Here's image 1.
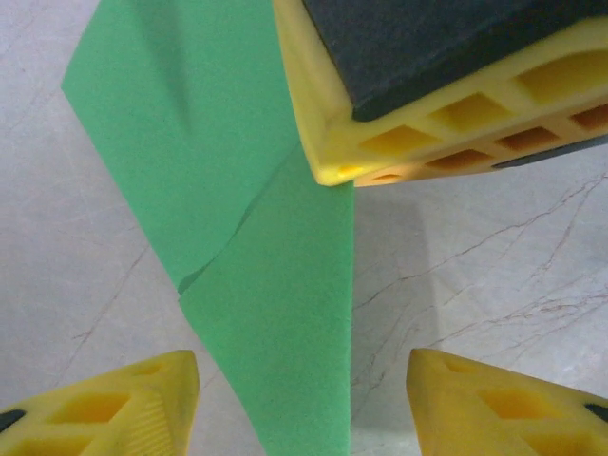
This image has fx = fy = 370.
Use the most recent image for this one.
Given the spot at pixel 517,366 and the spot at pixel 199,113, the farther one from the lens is the spot at pixel 199,113.
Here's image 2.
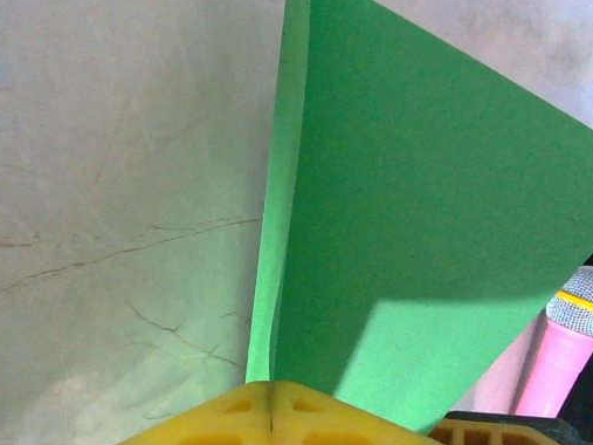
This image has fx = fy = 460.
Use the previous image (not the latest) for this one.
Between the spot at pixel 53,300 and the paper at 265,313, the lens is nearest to the paper at 265,313.
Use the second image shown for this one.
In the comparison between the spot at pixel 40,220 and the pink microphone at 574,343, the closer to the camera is the spot at pixel 40,220.
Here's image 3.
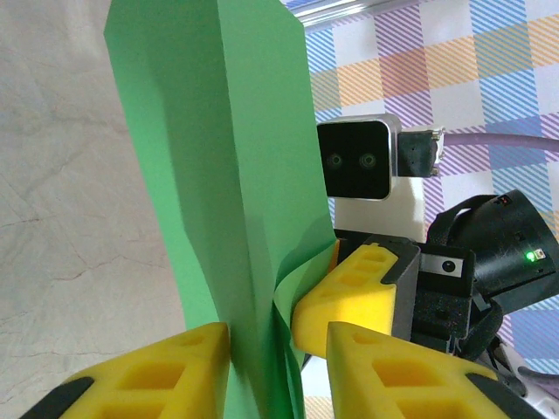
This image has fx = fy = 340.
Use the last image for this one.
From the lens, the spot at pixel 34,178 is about 10 in away.
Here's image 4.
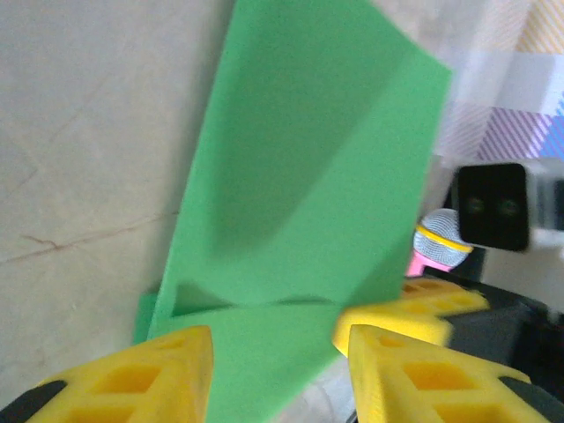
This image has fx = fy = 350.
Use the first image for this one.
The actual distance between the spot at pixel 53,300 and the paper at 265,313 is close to 4 in.
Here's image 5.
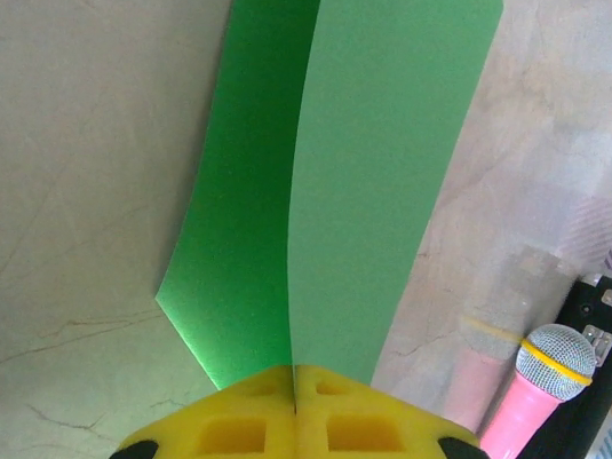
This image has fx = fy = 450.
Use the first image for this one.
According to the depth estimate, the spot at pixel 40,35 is 7 in from the camera.
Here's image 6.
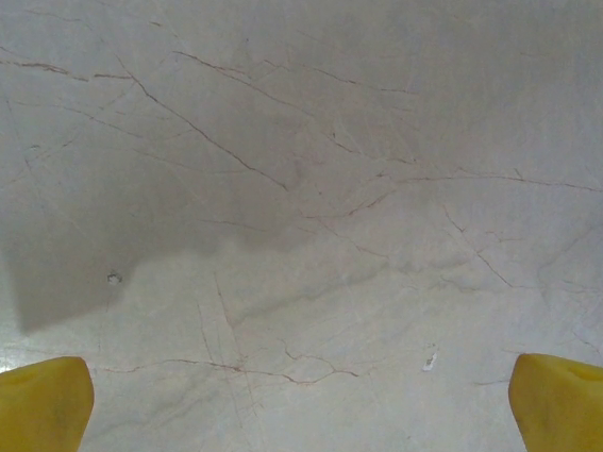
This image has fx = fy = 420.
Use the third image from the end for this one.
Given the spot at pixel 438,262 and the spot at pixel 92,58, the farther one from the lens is the spot at pixel 438,262.
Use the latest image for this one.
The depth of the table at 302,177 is 6 in.
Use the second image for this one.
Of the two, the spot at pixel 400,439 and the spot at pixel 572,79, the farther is the spot at pixel 572,79.
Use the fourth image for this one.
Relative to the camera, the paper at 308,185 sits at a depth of 5 in.
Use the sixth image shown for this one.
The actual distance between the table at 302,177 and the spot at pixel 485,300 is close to 4 in.
